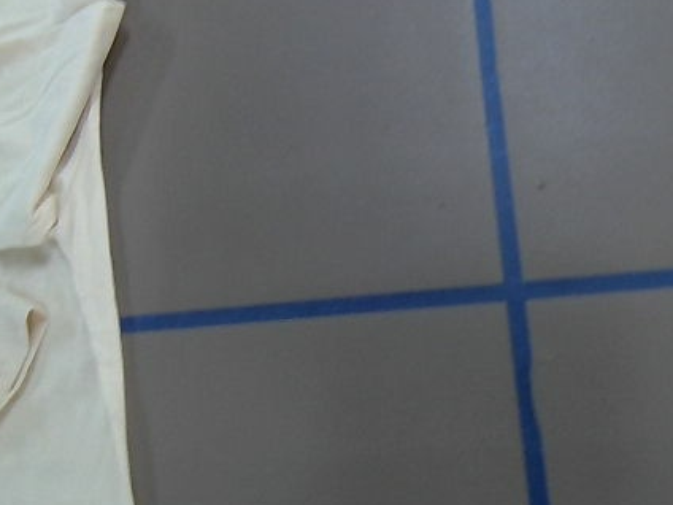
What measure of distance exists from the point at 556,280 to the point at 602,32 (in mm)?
146

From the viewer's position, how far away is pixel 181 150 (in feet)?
1.448

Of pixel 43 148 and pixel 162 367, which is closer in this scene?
pixel 162 367

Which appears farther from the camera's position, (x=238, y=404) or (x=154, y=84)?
(x=154, y=84)

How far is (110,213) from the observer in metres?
0.439

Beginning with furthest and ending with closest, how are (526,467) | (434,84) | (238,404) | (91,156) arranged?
(91,156) → (434,84) → (238,404) → (526,467)

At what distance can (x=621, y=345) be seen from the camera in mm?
366

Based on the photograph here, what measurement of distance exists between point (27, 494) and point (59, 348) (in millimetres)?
80

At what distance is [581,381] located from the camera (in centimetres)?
36.6

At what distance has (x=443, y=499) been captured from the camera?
364mm

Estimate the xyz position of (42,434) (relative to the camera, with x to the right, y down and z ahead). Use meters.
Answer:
(-0.163, 0.101, 0.411)

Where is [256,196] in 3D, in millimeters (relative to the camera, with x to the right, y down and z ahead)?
(-46, -32, 425)

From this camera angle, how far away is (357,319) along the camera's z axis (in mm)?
395

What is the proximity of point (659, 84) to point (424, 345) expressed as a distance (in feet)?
0.629

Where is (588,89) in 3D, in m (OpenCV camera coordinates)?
(0.139, -0.090, 0.403)

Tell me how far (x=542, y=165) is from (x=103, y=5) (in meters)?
0.276

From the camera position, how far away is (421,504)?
0.365 m

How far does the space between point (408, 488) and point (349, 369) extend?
0.221ft

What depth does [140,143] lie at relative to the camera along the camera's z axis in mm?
448

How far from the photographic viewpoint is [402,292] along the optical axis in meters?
0.394

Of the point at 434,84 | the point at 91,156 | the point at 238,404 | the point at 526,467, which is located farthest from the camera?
the point at 91,156
